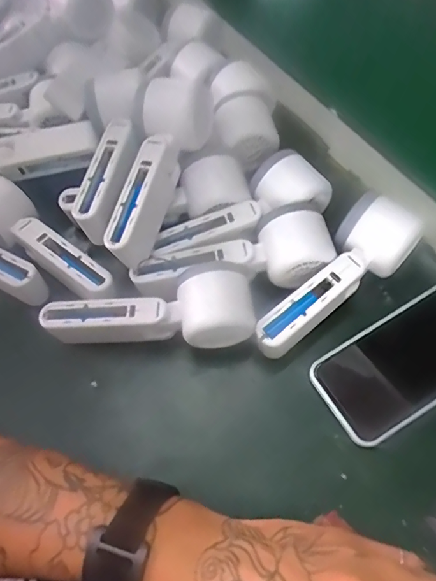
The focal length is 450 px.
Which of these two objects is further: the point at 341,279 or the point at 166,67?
the point at 166,67

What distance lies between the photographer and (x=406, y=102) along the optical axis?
51.5 cm

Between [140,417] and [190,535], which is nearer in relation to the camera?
[190,535]

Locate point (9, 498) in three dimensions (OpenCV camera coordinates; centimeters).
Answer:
(-12.6, 12.6, 27.0)

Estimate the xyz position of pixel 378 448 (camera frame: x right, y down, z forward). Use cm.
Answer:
(12.1, 11.9, 33.5)

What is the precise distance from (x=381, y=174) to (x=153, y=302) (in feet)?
0.837

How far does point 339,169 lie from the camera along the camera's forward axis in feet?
1.478

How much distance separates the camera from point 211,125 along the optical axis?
0.408m

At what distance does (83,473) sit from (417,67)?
521 mm

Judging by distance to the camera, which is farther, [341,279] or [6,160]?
[6,160]

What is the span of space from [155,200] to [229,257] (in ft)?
0.249

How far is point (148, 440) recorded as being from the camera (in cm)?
35.1

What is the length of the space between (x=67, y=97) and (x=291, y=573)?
437mm

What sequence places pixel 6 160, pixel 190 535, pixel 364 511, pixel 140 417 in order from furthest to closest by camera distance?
pixel 6 160 > pixel 140 417 > pixel 364 511 > pixel 190 535

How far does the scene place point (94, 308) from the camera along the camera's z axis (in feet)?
1.175

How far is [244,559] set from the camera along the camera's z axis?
23.5cm

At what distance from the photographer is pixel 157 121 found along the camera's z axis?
374mm

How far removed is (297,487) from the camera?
1.074 feet

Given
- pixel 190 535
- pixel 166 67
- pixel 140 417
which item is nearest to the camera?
pixel 190 535

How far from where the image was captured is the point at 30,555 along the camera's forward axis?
26.0cm

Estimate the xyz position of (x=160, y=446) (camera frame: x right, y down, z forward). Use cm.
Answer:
(-4.5, 12.2, 34.8)

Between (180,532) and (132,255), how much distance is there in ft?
0.662
